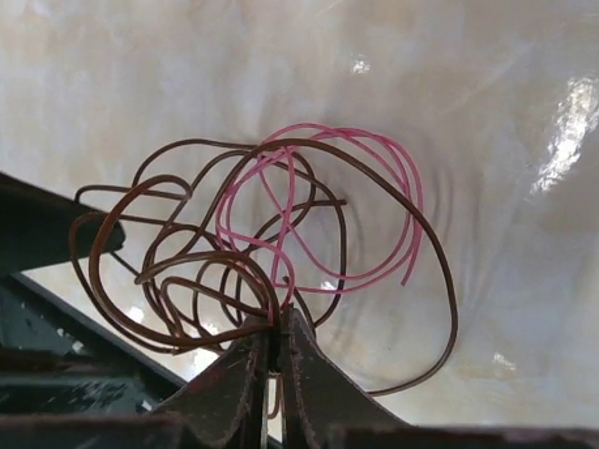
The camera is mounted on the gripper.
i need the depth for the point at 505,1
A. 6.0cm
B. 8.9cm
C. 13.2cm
C.
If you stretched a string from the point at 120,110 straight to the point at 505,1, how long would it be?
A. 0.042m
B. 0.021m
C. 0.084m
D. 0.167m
D.
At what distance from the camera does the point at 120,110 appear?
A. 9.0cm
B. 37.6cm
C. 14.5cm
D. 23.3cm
D.
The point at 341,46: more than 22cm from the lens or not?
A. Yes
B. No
B.
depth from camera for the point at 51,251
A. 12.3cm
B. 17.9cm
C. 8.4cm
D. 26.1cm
B.
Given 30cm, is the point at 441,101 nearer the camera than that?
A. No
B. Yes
B.
